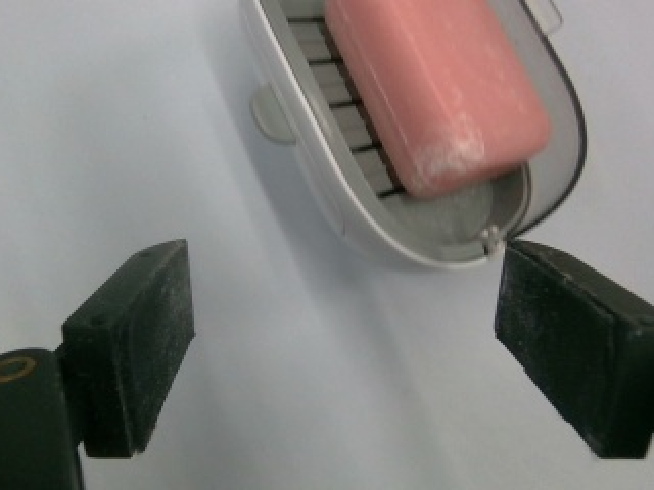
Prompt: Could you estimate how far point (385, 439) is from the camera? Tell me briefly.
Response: I'd estimate 0.169 m.

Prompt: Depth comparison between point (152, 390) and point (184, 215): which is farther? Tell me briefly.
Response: Point (184, 215), I'd say.

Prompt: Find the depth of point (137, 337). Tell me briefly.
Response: It's about 0.073 m away.

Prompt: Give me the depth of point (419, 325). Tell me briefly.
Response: 0.176 m.

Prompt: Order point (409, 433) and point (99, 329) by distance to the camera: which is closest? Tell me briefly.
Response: Point (99, 329) is closest.

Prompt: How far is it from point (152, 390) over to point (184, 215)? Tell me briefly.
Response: That's roughly 0.109 m.

